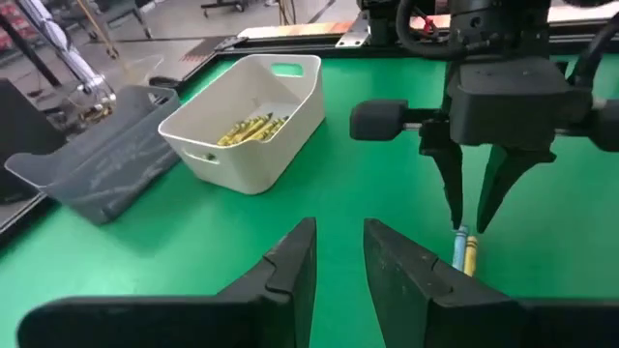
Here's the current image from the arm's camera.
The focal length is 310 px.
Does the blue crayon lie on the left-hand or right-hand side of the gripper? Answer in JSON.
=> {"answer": "right"}
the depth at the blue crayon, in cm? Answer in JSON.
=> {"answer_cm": 27.1}
